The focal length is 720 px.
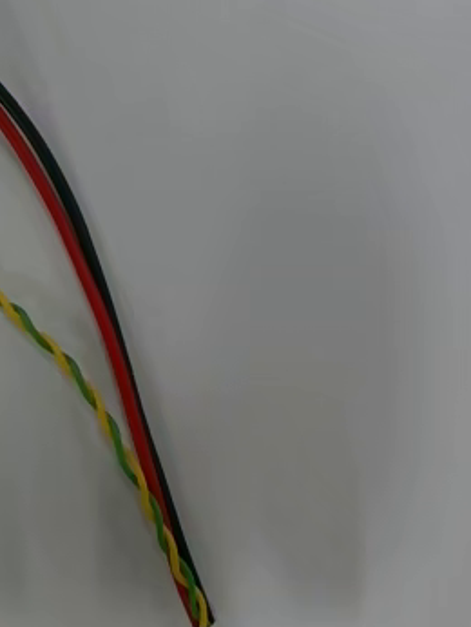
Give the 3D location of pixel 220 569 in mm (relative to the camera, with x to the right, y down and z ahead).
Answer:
(-3, 43, 117)

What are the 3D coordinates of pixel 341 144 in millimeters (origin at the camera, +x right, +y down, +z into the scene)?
(15, -25, 106)

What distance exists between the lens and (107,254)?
108mm

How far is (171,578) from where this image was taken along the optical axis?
0.117m

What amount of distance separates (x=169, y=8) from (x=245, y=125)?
0.064 ft

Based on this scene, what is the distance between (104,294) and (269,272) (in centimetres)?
2.5

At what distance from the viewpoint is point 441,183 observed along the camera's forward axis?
0.108 m

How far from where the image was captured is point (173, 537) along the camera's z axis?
0.112 m

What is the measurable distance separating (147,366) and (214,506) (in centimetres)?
2.6

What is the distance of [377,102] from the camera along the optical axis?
105mm

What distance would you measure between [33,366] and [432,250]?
0.209ft

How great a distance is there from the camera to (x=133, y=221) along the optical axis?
0.352 feet

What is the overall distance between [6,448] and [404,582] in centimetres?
6.9

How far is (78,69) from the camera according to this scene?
104 millimetres

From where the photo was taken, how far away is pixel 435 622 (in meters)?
0.119

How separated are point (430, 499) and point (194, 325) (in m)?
0.048

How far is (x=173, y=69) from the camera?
4.09 inches

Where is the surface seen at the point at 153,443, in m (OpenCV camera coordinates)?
(-0.013, 0.021, 0.112)
